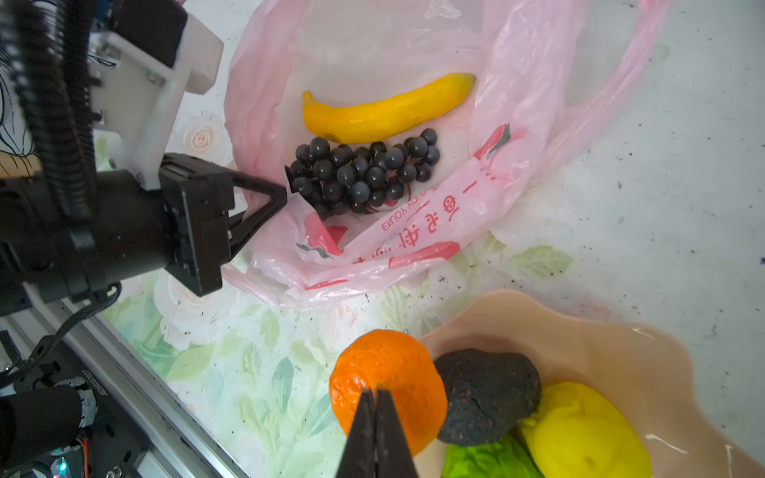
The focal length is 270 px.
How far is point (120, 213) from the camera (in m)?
0.138
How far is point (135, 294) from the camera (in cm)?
32.6
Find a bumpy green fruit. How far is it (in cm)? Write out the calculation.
Location: (489, 458)
Opposite edges: (445, 455), (529, 455)
Span in the image = 529 − 445 = 84 px
Real span ≈ 5.3 cm
Depth = focal length × real span ÷ span in the image = 270 × 5.3 ÷ 84 = 17.0 cm
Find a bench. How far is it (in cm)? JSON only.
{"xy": [663, 207], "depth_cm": 23.3}
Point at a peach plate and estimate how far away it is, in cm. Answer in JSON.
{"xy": [621, 343], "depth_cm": 17.2}
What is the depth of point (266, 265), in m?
0.227
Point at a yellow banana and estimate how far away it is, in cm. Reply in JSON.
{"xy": [385, 112], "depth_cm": 25.8}
